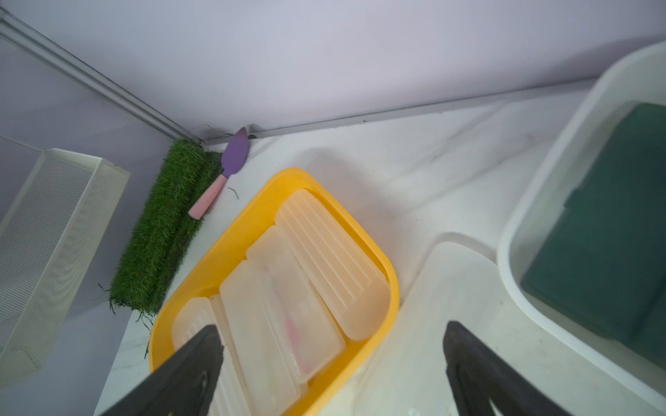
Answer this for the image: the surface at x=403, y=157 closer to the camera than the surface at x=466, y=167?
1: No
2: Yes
1
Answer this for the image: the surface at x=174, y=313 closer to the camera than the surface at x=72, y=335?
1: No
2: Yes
2
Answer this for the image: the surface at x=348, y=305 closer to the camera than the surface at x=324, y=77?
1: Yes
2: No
1
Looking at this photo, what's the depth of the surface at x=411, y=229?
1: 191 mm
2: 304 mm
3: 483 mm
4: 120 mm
2
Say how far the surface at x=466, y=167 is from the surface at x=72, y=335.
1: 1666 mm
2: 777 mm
2
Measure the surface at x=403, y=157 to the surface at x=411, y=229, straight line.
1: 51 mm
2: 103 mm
2
